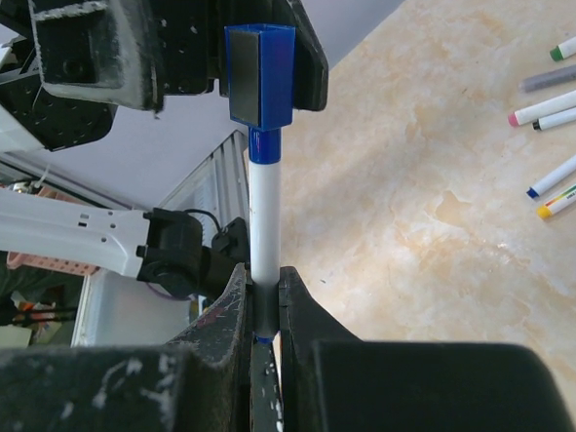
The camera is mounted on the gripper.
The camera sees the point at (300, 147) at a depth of 21.9 inches.
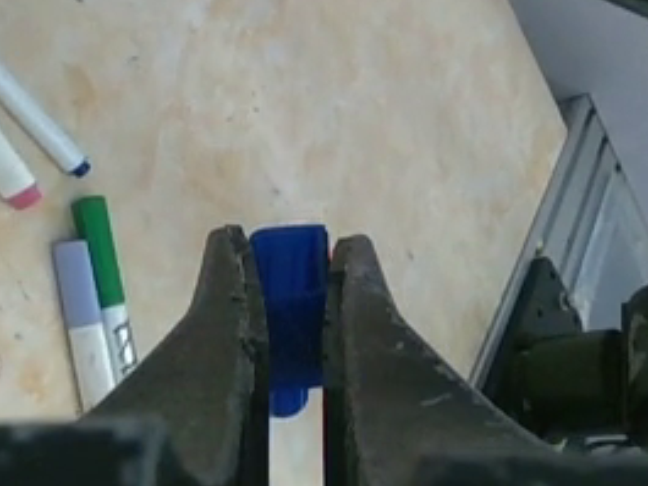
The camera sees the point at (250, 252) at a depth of 5.2 inches.
